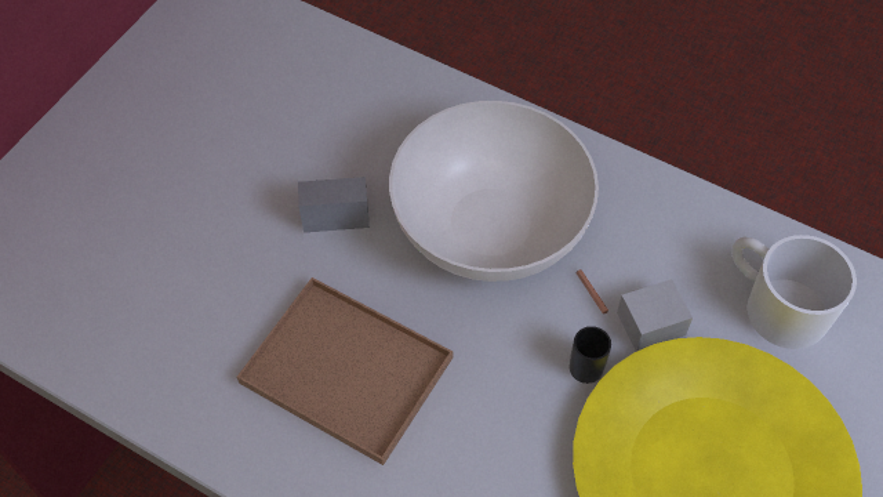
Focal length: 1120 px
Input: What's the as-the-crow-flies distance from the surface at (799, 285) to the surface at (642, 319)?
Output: 16.6 centimetres.
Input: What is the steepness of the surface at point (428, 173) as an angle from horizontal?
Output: 48°.
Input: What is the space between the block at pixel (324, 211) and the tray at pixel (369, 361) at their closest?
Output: 5.7 centimetres.
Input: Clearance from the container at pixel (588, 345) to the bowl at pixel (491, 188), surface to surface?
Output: 6.4 centimetres.
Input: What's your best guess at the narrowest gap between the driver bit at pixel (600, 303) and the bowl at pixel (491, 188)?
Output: 2.8 centimetres.
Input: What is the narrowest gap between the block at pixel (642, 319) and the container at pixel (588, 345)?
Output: 3.2 centimetres.
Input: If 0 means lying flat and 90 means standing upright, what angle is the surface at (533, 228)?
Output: 10°.
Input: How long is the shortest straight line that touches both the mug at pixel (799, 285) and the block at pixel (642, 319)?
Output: 6.0 centimetres.
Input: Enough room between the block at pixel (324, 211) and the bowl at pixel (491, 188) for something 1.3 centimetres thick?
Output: Yes.
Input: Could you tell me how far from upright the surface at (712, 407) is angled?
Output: 90°.
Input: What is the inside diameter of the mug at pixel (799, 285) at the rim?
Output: 7.2 centimetres.
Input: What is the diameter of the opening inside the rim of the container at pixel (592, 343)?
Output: 2.9 centimetres.
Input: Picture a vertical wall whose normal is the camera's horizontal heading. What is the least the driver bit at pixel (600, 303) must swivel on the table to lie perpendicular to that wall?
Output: 27°.
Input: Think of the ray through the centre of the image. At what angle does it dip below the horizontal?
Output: 58°.
